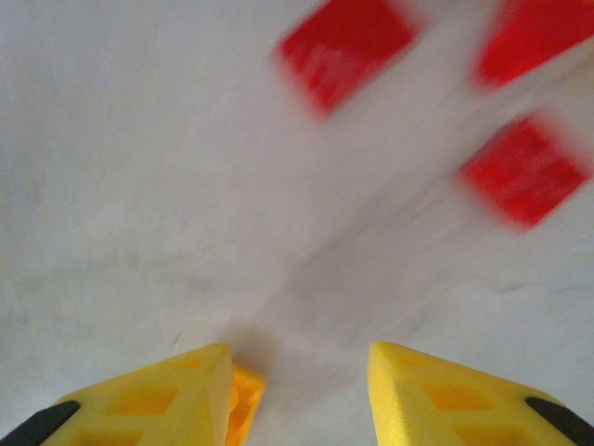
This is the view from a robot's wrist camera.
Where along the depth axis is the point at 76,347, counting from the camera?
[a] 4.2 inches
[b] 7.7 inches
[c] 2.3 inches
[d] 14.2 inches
b
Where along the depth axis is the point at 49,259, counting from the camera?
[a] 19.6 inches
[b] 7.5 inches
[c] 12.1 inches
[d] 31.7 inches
b
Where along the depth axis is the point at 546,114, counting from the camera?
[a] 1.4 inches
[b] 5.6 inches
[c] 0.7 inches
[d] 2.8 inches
b
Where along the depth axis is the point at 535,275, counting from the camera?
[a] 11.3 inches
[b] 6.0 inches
b
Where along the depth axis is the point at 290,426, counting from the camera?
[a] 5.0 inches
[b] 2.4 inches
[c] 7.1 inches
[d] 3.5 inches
c
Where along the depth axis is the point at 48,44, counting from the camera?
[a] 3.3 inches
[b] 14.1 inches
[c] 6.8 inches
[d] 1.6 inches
c
